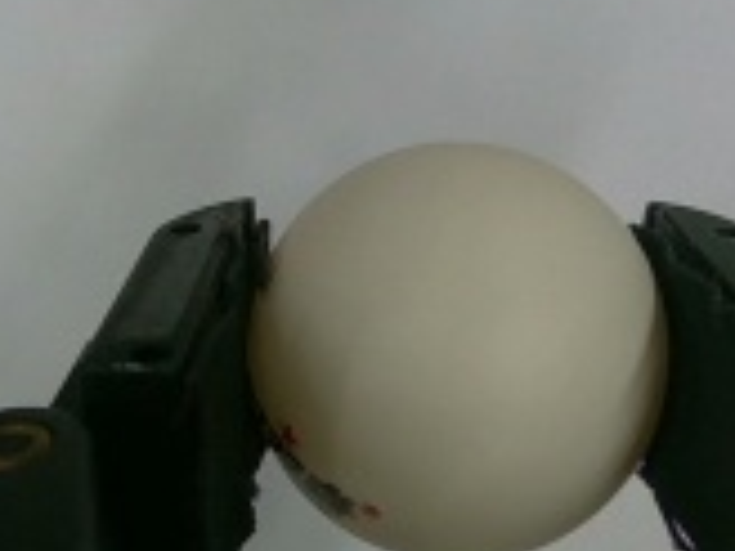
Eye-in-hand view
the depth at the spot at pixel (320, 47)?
231 mm
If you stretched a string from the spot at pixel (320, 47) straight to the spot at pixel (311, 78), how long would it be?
8 mm
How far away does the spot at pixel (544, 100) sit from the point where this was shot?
223 mm
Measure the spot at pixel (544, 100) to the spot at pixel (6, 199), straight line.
130 mm
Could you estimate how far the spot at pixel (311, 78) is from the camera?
230 mm
